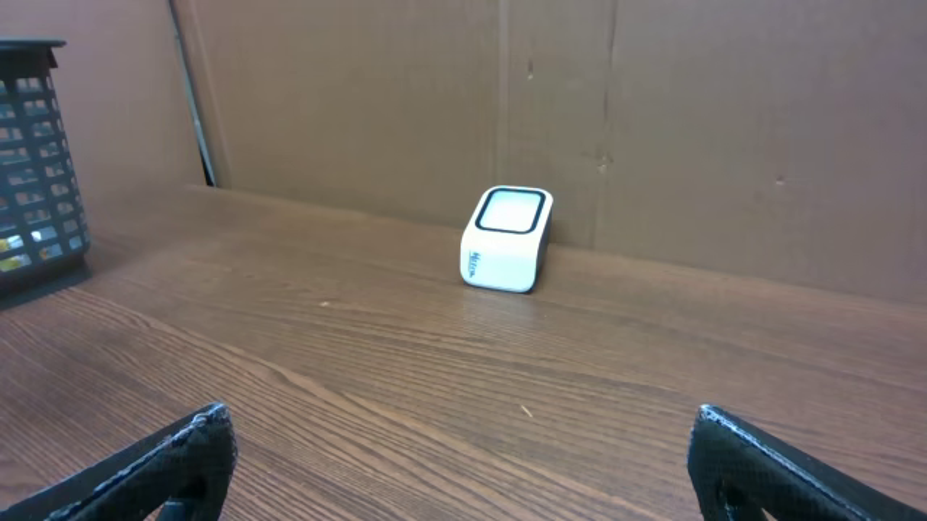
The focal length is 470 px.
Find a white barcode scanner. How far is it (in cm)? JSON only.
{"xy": [503, 243], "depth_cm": 52.2}
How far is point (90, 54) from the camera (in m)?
0.857
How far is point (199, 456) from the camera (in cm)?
8.2
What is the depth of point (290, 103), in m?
0.839
